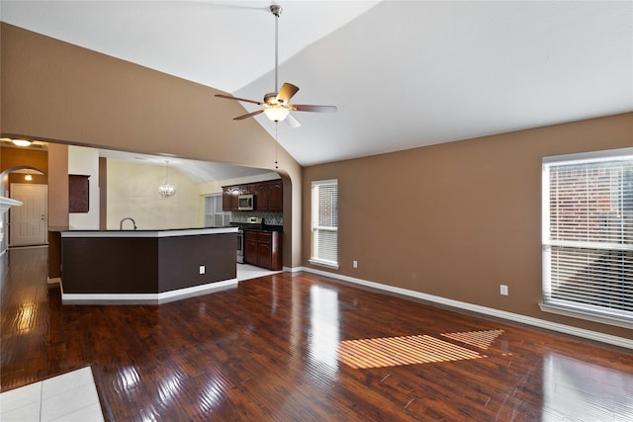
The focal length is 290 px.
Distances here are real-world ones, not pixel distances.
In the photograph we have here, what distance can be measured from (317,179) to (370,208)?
1.46 metres

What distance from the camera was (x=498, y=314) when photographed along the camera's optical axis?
3732mm

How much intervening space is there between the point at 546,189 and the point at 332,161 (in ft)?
11.4

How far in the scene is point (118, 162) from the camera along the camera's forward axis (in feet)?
28.7

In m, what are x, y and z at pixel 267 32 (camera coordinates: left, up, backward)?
(0.51, 1.88, -3.01)

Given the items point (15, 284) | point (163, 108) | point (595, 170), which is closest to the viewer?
point (595, 170)

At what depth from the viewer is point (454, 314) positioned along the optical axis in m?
3.86

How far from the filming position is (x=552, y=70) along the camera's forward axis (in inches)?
106

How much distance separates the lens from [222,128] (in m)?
4.73

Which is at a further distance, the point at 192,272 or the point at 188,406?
the point at 192,272

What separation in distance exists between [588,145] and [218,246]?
17.3ft

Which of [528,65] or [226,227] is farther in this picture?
[226,227]

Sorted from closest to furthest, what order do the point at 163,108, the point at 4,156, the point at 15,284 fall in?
the point at 163,108 → the point at 15,284 → the point at 4,156

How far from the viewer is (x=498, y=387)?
2252 millimetres

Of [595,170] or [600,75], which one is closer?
[600,75]

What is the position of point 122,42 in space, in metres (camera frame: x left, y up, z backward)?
(2.25, 1.95, -3.32)

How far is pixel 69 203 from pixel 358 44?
6424mm

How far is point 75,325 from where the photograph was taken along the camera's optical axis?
3428 millimetres

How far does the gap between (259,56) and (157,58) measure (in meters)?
1.34

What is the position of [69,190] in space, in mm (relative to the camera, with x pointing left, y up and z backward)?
(5081, 428, -5902)

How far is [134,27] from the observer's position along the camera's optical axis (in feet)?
9.93

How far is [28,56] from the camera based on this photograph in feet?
10.3

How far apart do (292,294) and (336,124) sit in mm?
2863
